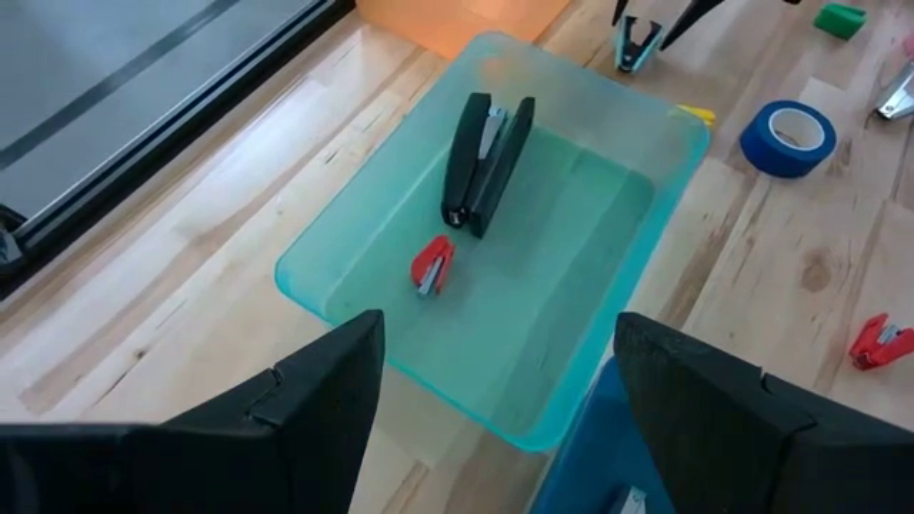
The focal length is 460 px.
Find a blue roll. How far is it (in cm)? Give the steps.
Location: (789, 140)
Edges: (758, 168), (816, 110)
Span in the image = √((816 - 758)² + (168 - 110)²) = 82 px
Actual span ≈ 6.7 cm
Distance = focal length · actual span / span in the image = 460 · 6.7 / 82 = 37.6 cm
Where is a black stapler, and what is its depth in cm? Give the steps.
Location: (487, 147)
Edges: (451, 146), (511, 170)
Span in the image = √((511 - 451)² + (170 - 146)²) = 65 px
Actual span ≈ 5.0 cm
Distance = focal length · actual span / span in the image = 460 · 5.0 / 65 = 35.4 cm
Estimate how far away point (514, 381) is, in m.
0.308
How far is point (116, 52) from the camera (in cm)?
164.1
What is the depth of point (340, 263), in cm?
33.9
